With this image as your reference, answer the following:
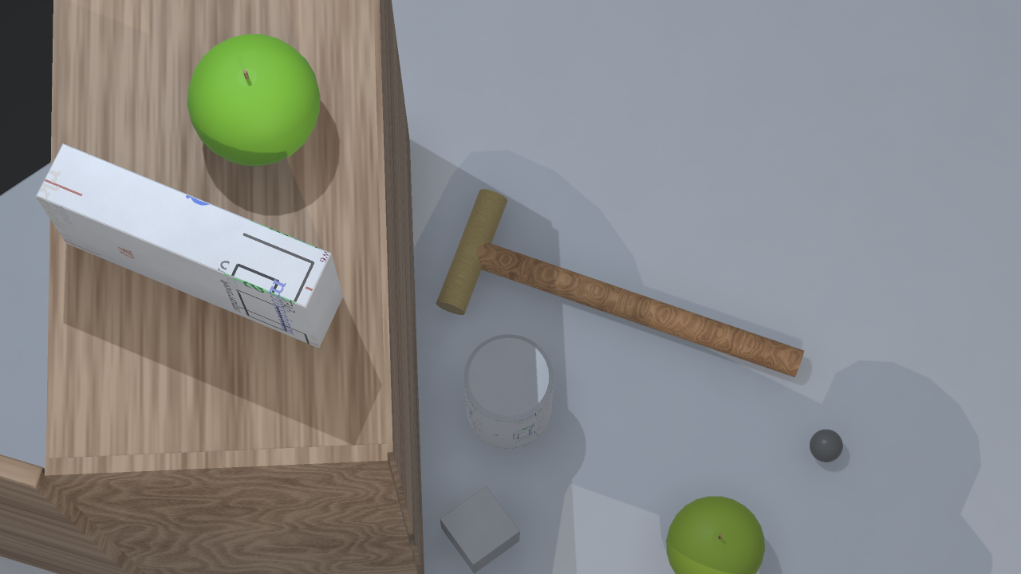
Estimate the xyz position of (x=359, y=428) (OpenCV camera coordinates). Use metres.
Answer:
(-0.094, 0.088, 1.360)

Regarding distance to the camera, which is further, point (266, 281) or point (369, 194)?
point (369, 194)

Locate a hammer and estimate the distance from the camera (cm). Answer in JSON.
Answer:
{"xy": [593, 293], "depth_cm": 188.8}

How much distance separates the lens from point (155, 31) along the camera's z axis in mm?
1436

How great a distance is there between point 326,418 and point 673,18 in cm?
75.5

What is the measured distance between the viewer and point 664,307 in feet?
6.187

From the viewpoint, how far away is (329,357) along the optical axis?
137.3 centimetres

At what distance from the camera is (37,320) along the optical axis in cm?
190.8

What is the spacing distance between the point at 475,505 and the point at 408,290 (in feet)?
0.653

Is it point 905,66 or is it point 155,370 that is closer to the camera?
point 155,370

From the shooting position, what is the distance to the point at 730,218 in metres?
1.934

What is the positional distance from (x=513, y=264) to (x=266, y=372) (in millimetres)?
553

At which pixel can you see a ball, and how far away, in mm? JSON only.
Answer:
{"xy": [825, 446], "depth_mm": 1846}

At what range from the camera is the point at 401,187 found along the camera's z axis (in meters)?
1.699

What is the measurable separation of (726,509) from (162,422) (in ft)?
1.940

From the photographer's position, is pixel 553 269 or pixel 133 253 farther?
pixel 553 269

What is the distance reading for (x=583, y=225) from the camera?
1.932 meters

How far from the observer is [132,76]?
4.681ft

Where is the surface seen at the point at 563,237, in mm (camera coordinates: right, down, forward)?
(47, -44, 1929)
